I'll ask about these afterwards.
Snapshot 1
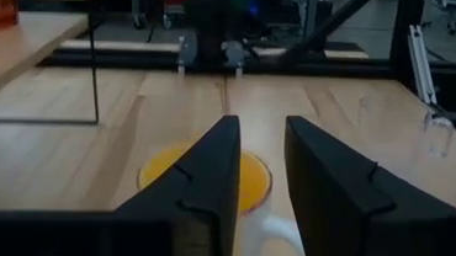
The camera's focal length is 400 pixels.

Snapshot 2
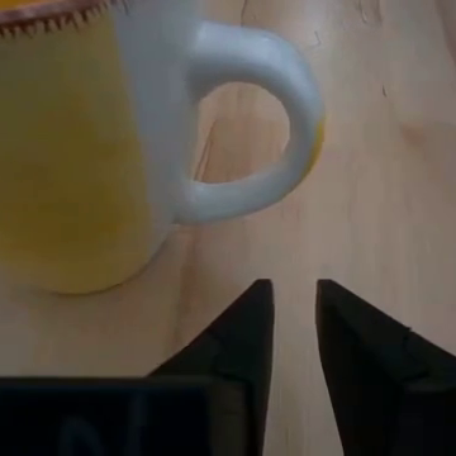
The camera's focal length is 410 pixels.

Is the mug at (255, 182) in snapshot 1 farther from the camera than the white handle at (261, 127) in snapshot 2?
yep
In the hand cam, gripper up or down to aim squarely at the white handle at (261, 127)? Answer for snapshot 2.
up
